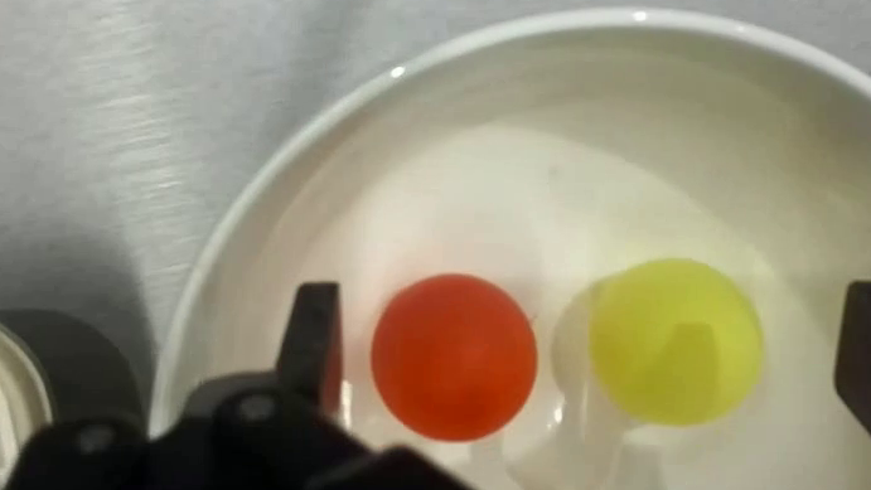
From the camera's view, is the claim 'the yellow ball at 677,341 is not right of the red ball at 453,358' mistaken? yes
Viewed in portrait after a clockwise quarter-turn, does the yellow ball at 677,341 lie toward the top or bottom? bottom
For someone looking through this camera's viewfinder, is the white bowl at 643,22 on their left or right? right
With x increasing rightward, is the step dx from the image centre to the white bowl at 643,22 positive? yes
